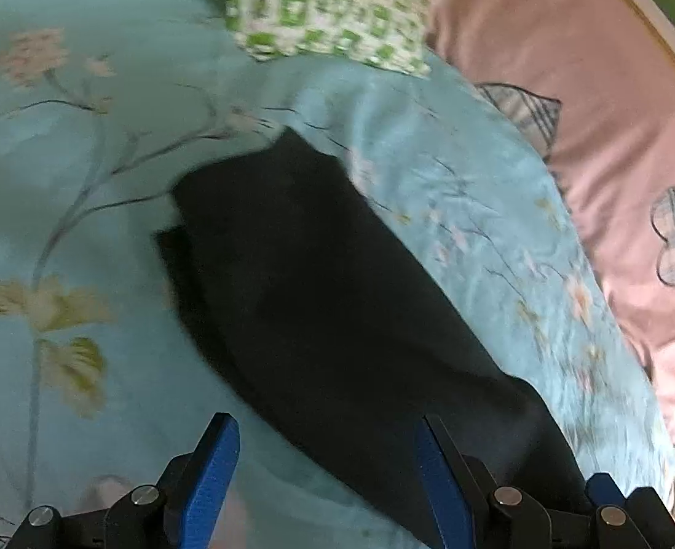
What is the depth value of pixel 91,133?
A: 0.600 meters
B: 0.171 meters
C: 1.123 meters
D: 0.320 meters
B: 0.171 meters
What is the depth value of pixel 643,292?
A: 0.584 meters
B: 3.354 meters
C: 1.873 meters
D: 1.046 meters
A: 0.584 meters
What is the depth value of pixel 404,498?
A: 0.341 meters
B: 0.168 meters
B: 0.168 meters
What is the depth value of pixel 430,400?
A: 0.199 meters
B: 0.296 meters
A: 0.199 meters
What is the depth value of pixel 521,356?
A: 0.976 meters
B: 0.487 meters
C: 0.690 meters
D: 0.344 meters
D: 0.344 meters
